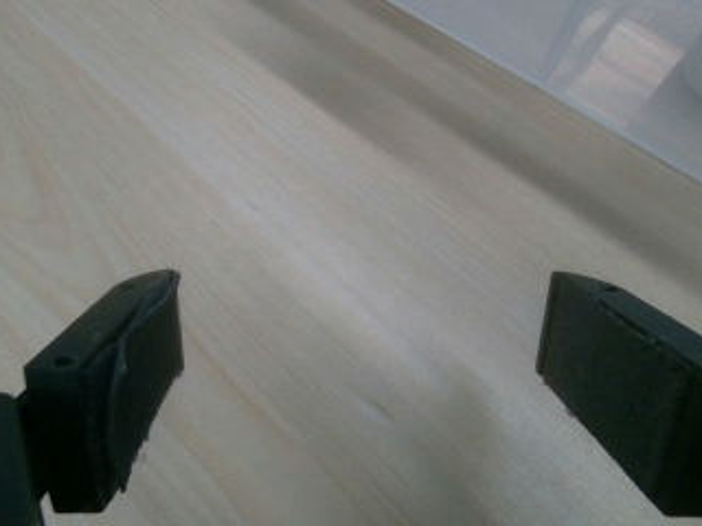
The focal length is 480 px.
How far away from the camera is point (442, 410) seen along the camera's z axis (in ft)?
0.42

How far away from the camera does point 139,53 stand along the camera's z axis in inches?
6.85

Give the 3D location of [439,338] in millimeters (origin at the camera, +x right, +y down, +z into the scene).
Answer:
(24, 21, 135)

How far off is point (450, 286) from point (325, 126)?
6.9cm

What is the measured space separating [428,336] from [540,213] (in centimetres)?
5.4

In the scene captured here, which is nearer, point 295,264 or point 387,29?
point 295,264

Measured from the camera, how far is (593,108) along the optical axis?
0.553ft

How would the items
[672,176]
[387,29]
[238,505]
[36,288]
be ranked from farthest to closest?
1. [387,29]
2. [672,176]
3. [36,288]
4. [238,505]

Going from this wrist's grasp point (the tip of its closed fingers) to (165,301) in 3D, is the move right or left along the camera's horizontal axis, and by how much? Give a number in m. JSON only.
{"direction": "left", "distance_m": 0.034}

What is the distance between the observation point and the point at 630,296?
8.5 centimetres

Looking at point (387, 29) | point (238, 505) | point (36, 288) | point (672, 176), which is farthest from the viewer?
point (387, 29)

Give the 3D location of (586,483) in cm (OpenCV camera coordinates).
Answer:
(5.8, 5.5, 12.2)

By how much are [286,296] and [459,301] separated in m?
0.05

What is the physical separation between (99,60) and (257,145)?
7.5cm

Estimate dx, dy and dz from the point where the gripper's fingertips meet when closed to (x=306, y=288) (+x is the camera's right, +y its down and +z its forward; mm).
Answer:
(-14, 1, 27)

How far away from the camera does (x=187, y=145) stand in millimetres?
158

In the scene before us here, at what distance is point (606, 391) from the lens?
8.2 cm

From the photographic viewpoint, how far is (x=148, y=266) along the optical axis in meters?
0.14

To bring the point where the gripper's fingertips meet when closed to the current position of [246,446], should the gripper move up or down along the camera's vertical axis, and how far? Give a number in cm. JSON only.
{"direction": "down", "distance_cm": 4.1}

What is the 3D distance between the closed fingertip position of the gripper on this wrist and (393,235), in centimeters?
4.0

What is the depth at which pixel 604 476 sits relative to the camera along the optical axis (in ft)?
0.40

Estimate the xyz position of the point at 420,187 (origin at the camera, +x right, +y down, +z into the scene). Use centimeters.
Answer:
(2.2, -2.4, 15.4)

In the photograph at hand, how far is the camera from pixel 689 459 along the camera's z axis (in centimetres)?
6.9

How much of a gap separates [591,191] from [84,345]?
149mm

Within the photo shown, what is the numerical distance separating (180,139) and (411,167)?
7.8 cm

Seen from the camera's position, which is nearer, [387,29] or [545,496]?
[545,496]

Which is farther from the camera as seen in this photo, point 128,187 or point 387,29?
point 387,29
